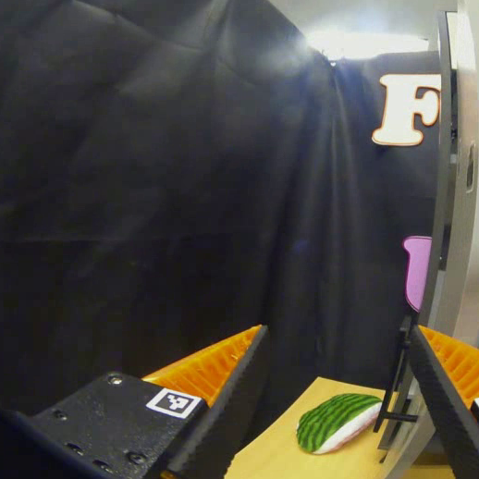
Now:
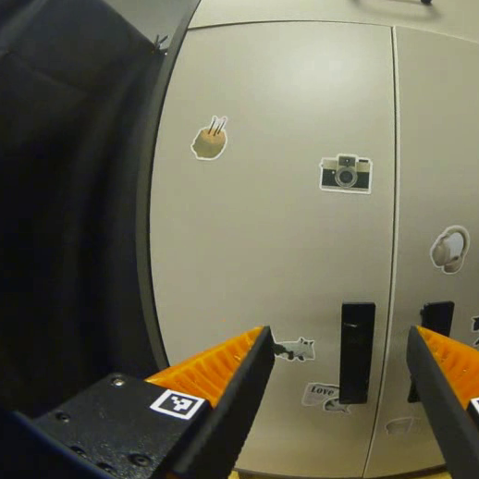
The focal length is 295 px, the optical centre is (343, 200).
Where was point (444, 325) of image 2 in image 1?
out of view
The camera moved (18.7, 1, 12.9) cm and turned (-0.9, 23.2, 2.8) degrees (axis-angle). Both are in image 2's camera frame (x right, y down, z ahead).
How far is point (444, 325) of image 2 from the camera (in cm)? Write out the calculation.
In image 1: out of view, so can't triangulate
Estimated depth ≈ 24.0 cm
